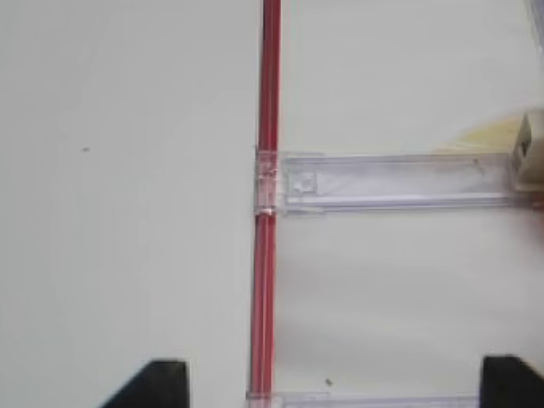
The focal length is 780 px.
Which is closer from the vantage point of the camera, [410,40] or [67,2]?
[410,40]

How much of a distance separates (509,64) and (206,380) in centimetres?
25.1

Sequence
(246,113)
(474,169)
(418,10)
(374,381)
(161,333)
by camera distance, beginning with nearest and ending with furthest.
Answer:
(374,381)
(161,333)
(474,169)
(246,113)
(418,10)

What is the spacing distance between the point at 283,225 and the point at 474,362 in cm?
11.7

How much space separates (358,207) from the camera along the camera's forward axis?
1.310ft

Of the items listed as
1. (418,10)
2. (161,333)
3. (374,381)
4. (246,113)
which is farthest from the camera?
(418,10)

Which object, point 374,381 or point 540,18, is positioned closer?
point 374,381

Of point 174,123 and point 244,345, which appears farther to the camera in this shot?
point 174,123

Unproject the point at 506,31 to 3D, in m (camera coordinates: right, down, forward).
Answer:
(0.140, -0.104, 0.464)

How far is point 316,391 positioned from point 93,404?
0.10m

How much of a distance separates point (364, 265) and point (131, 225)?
0.12 meters

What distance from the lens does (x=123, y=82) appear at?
1.519 ft

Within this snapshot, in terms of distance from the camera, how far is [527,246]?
0.38 metres

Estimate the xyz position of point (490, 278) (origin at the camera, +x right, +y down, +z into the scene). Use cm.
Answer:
(10.5, 3.6, 36.9)

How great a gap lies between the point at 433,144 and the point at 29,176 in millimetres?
216

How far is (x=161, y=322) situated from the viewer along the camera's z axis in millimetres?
370

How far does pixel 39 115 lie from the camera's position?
0.45m

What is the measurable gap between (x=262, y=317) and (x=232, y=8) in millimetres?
217

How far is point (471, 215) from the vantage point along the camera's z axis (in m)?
0.39

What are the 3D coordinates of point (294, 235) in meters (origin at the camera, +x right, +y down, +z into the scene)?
(0.011, 0.016, 0.393)

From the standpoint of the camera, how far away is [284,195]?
0.41 meters

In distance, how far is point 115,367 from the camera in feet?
1.18

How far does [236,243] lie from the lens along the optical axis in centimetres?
39.2
